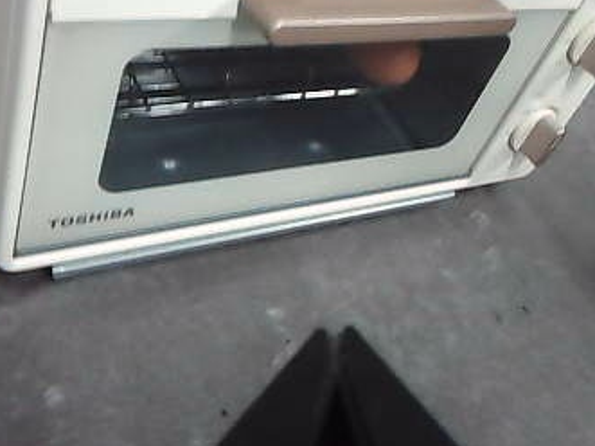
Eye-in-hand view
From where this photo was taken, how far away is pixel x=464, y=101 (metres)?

about 0.469 metres

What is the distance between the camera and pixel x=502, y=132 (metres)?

about 0.513 metres

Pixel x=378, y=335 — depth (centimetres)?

about 47.5 centimetres

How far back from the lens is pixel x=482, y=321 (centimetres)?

about 50.8 centimetres

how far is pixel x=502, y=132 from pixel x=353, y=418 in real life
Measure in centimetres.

about 44.3 centimetres

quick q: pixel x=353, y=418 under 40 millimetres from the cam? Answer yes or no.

no

